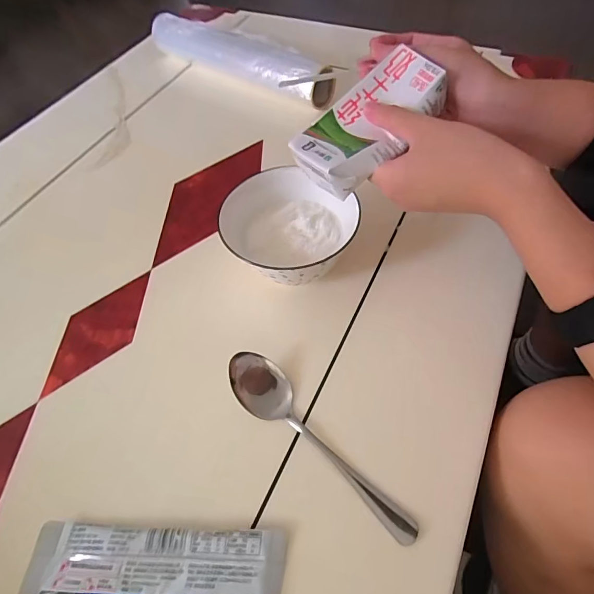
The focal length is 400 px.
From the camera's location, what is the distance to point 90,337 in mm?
363

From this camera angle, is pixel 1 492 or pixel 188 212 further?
pixel 188 212

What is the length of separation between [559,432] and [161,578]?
0.26 metres

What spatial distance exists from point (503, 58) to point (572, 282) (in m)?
0.49

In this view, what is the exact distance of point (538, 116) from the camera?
277 millimetres

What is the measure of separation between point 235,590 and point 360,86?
35.2 centimetres

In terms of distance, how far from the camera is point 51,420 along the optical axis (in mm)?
322

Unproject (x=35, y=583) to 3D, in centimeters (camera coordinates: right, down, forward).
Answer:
(-15.7, 17.3, 25.8)

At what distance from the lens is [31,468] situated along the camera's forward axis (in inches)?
11.87

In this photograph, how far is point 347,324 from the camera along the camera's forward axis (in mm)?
345

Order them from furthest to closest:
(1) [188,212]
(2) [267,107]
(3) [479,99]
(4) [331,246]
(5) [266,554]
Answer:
(2) [267,107] → (1) [188,212] → (4) [331,246] → (3) [479,99] → (5) [266,554]

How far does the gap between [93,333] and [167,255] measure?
0.313 ft

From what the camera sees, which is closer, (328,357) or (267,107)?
(328,357)

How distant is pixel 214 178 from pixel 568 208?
1.169ft

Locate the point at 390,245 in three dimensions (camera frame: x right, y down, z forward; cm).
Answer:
(9.1, -5.0, 37.8)

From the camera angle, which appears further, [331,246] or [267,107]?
[267,107]

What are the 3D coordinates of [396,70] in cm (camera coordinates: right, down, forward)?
(7.7, -17.6, 30.0)

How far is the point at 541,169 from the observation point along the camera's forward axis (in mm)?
228

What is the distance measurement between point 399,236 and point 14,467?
355 mm

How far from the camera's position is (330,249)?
34.3cm

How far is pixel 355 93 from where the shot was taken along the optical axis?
1.000ft

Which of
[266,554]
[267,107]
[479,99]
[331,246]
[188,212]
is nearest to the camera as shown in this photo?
[266,554]

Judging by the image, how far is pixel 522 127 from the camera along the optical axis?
28.4cm
